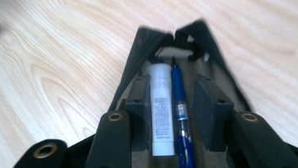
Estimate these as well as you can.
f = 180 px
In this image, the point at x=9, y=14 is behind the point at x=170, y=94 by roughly 9.6 centimetres.
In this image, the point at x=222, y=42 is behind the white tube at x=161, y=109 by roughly 4.2 centimetres.
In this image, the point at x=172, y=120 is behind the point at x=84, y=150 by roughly 10.2 centimetres.
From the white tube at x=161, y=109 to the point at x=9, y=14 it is 28.3 centimetres.
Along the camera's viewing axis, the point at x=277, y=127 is 16.9 centimetres out.
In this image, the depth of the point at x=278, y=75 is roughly 18.8 centimetres.
